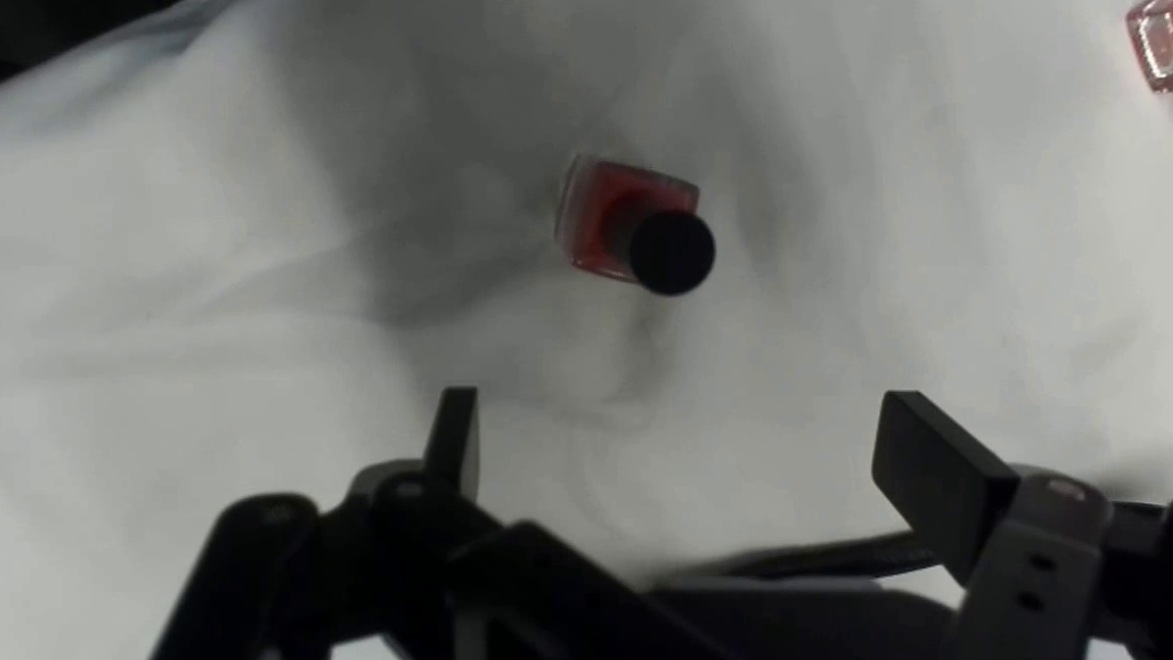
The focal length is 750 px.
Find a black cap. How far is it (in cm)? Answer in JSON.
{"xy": [673, 246], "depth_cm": 14.7}
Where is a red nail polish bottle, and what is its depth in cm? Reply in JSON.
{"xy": [1158, 17], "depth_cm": 21.5}
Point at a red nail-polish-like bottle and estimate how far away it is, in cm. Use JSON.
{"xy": [632, 236], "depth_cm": 14.8}
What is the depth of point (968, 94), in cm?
22.0
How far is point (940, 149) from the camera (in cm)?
22.4
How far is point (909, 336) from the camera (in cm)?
23.8
